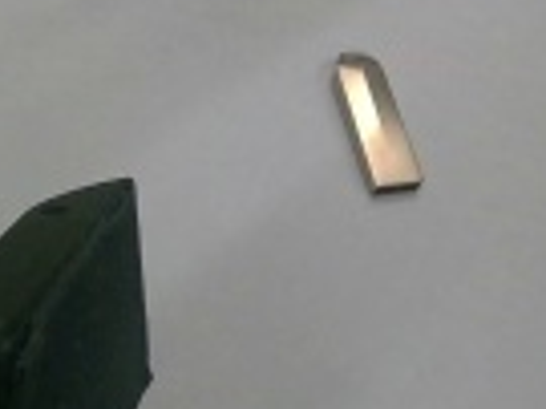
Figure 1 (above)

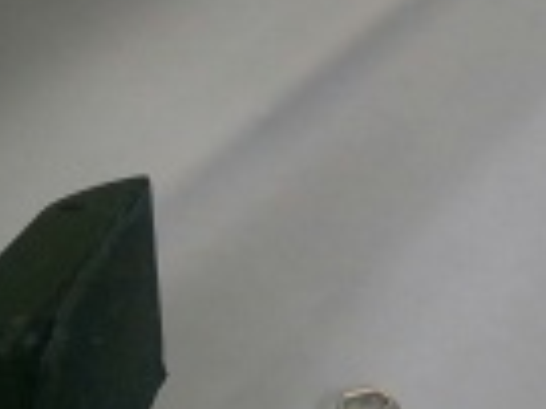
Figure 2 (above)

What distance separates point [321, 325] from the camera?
16.9 cm
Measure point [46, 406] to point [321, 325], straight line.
10.2 cm
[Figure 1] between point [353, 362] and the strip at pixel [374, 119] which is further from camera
the strip at pixel [374, 119]
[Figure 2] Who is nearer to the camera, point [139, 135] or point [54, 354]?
point [54, 354]
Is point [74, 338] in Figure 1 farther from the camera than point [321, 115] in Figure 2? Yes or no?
no
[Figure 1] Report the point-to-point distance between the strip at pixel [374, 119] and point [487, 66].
4.3 cm
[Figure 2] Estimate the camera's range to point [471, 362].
17.1 cm
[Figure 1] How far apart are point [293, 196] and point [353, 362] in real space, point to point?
4.0 cm
